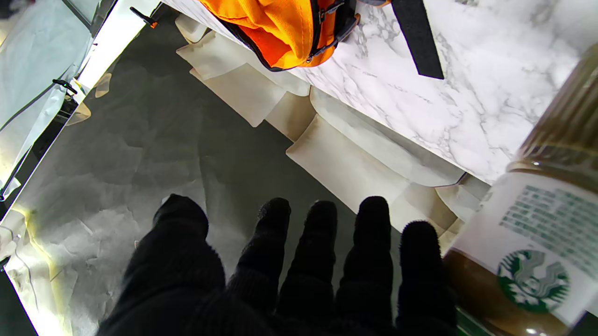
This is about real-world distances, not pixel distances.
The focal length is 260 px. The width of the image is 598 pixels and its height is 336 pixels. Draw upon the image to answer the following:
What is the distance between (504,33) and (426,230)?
13.8cm

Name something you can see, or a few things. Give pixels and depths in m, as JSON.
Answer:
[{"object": "bottle", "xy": [537, 223], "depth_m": 0.097}]

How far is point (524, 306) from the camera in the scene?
0.090 metres

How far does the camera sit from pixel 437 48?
0.202 m

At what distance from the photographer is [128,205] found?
797 millimetres

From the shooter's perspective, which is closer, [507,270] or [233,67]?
[507,270]

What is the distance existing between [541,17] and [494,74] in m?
0.057

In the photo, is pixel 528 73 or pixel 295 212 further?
pixel 295 212

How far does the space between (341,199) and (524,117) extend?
471mm

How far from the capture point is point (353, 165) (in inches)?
26.09

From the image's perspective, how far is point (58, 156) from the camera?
92.2 centimetres

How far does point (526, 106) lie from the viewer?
7.52 inches

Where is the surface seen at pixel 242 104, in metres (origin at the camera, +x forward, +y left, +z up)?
(0.787, 0.158, 0.227)

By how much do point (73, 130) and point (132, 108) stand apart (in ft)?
0.874

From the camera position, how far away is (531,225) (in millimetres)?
97

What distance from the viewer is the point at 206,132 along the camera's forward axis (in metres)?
0.777

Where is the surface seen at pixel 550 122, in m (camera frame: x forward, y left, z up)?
(0.112, -0.115, 0.025)

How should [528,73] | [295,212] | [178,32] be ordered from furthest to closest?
1. [178,32]
2. [295,212]
3. [528,73]
